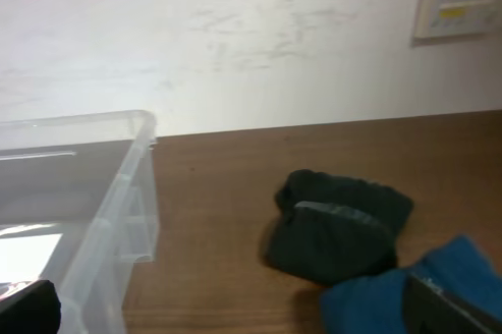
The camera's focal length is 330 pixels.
Which way is the blue garment seen at (363,301) from the gripper, left or right?
Answer: right
The container seen at (25,208) — how far ahead of the fingertips along the approach axis?
Answer: about 11.0 inches
What's the remaining forward stroke to the blue garment seen at (363,301)?
Answer: about 3.8 inches
how far is the blue garment seen at (363,301) off the gripper line vertically in the hand cam
Answer: down: 3.8 inches
Along the direction of approach, how far does the black cloth seen at (344,217) lie ahead of the tips?
Answer: about 8.1 inches
What lateral offset do the fingertips have to make up to be aligned with the container seen at (25,208)?
Answer: left: 9.3 inches
Right or left: which way to slide the gripper toward the black cloth seen at (344,217)?
Answer: right
